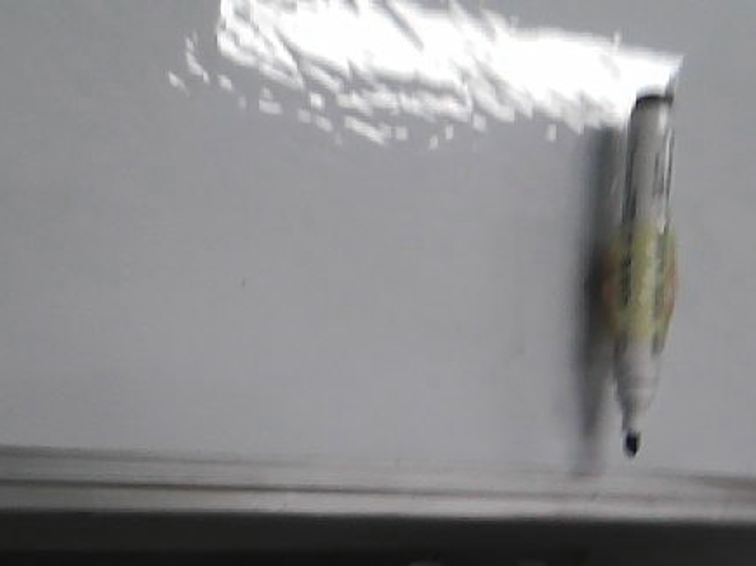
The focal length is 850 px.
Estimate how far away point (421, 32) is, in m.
0.288
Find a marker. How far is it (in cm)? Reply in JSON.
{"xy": [642, 285], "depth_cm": 29.1}
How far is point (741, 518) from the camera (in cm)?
32.3
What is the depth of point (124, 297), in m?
0.252
